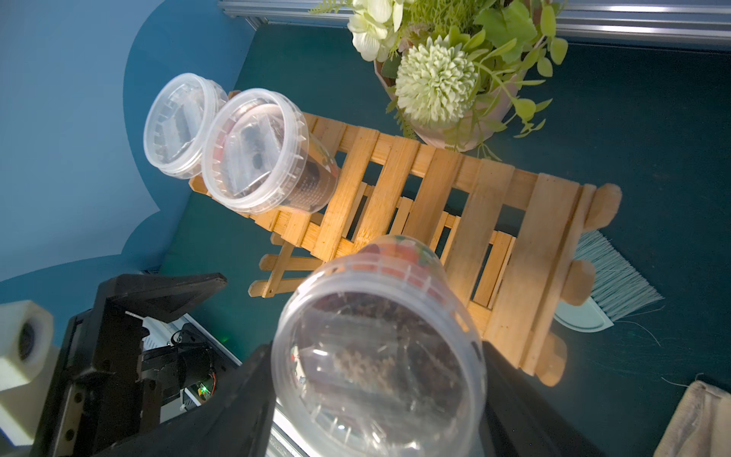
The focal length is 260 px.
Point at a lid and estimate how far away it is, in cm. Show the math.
Location: (255, 151)
Edge pixels: (235, 209), (277, 93)
Span in the image = sqrt((277 - 235)**2 + (209 - 93)**2) = 123 px
Physical span ~ 6.5 cm
Depth = focal length * physical span / span in the image = 260 * 6.5 / 123 = 13.7 cm
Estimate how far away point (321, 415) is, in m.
0.08
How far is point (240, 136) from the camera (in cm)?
15.7
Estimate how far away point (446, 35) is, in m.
0.19
